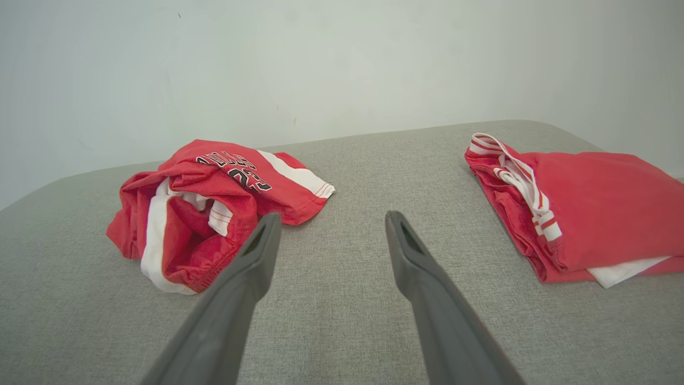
point (302, 303)-point (473, 80) closer to camera: Point (302, 303)
point (357, 297)-point (422, 112) closer to camera: Point (357, 297)
point (342, 297)-point (249, 54) closer to camera: Point (342, 297)
camera-to-point (517, 317) distance: 6.9 in
point (357, 297) / point (249, 54) distance: 22.5 in
measured distance point (422, 112) to point (342, 297): 20.9 in
